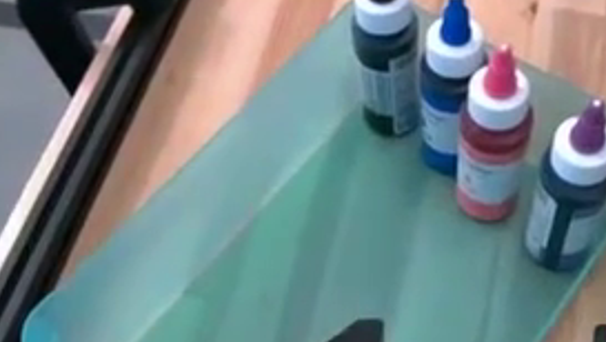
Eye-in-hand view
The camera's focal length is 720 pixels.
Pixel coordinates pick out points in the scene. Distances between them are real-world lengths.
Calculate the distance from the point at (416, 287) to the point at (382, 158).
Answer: 0.086 m
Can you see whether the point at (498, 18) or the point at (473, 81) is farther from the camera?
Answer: the point at (498, 18)
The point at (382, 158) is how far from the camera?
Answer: 0.425 m
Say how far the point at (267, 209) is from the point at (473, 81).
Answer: 0.151 m
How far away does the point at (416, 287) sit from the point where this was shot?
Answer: 0.374 m
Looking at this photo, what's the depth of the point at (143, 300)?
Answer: 0.398 m
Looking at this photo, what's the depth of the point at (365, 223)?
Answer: 0.402 m
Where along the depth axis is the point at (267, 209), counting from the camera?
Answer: 0.419 m
